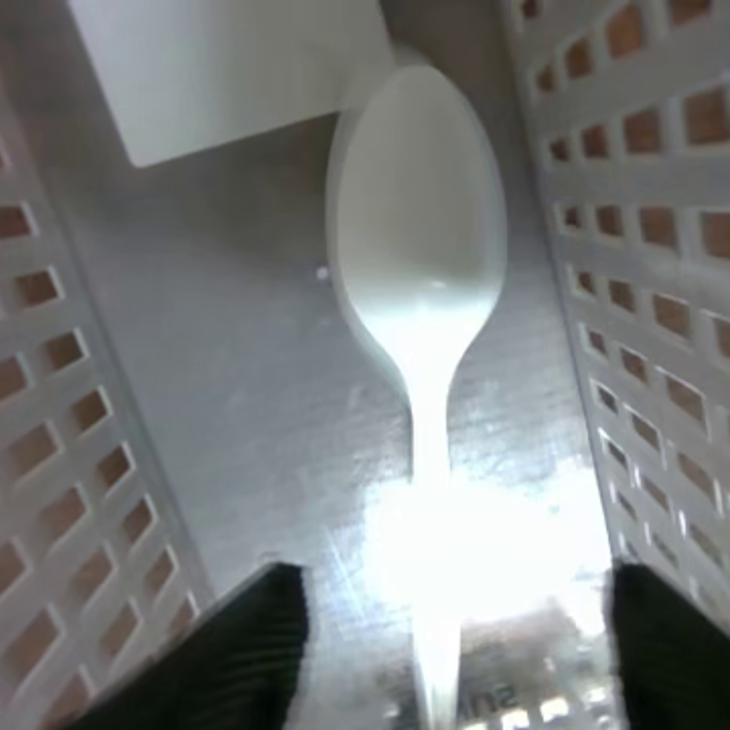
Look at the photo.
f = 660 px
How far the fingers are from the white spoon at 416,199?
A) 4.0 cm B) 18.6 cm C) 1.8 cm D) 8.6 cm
D)
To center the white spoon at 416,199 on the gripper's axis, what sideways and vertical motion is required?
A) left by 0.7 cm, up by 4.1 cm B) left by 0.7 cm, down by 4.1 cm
A)
